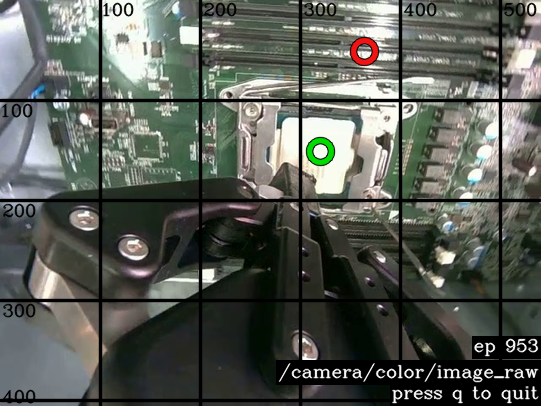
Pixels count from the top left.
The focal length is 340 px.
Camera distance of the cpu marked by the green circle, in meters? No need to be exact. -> 0.18
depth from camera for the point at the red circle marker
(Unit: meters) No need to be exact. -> 0.16
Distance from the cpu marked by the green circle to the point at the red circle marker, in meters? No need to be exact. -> 0.05
